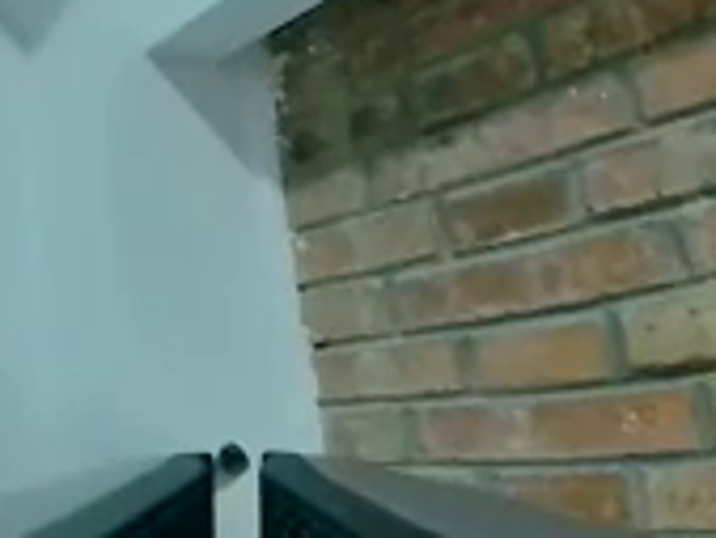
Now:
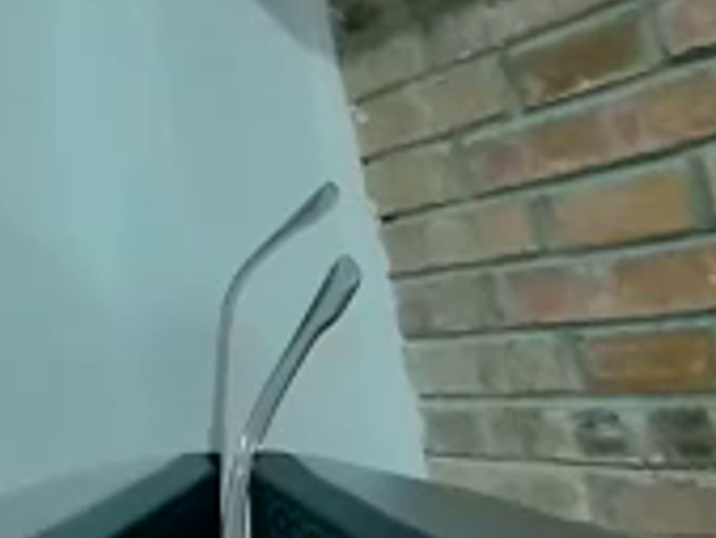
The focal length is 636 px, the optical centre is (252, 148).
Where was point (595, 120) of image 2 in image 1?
[520, 269]
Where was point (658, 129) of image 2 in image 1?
[579, 281]
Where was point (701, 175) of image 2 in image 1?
[617, 328]
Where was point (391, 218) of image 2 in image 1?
[323, 345]
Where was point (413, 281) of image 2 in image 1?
[340, 409]
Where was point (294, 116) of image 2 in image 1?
[236, 241]
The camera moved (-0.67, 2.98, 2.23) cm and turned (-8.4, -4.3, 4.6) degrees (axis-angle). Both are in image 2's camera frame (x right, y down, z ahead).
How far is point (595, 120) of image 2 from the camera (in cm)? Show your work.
Same point in image 1: (520, 269)
Lens distortion: too large to triangulate
Depth by eye ≈ 46.1 cm
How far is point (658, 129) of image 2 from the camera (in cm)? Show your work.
Same point in image 1: (579, 281)
Lens distortion: too large to triangulate
Depth by eye ≈ 42.3 cm
